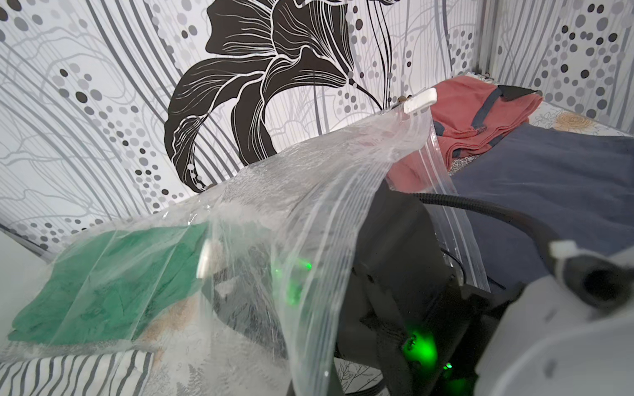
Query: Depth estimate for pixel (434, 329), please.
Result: 136 millimeters
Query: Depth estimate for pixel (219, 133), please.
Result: 543 millimeters
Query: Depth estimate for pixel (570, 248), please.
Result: 94 millimeters
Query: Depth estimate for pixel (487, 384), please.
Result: 99 millimeters
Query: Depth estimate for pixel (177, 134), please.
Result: 519 millimeters
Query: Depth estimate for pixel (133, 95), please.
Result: 467 millimeters
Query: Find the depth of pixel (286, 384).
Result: 274 millimeters
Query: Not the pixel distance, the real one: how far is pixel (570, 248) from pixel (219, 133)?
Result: 540 millimeters
